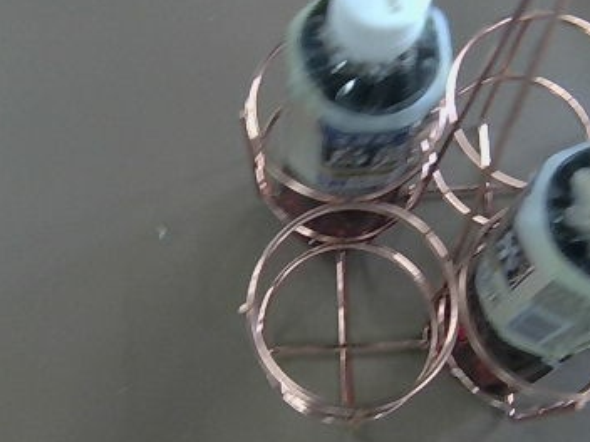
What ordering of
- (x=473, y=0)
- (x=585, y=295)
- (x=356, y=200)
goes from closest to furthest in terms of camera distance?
1. (x=585, y=295)
2. (x=356, y=200)
3. (x=473, y=0)

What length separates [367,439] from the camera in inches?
16.37

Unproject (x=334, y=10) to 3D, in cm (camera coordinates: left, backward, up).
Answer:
(-1.5, -29.4, 7.8)

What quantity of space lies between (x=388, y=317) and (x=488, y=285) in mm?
107

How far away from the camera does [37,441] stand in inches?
16.43

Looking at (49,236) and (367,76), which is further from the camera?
(49,236)

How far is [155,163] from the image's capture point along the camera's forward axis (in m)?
0.47

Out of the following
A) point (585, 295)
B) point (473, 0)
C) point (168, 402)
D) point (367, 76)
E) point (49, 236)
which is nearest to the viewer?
point (585, 295)

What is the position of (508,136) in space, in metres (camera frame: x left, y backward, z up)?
(-0.128, -0.465, 0.051)

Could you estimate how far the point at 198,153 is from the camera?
0.47 m

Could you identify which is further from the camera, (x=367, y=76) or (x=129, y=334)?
(x=129, y=334)

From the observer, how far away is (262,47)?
0.49 m

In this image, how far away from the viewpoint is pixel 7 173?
1.523ft

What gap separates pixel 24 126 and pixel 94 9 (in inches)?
3.41

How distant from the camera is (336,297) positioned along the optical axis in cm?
44.0

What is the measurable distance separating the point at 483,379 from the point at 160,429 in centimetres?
17.6

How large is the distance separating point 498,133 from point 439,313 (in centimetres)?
12.2

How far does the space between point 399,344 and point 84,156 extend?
0.700 ft

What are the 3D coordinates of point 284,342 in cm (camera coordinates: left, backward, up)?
(0.6, -43.3, -6.8)

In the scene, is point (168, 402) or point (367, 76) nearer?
point (367, 76)

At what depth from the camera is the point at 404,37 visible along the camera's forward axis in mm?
292

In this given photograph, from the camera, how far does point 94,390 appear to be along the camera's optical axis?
42.5 centimetres

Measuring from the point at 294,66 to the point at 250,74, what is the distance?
0.555 ft
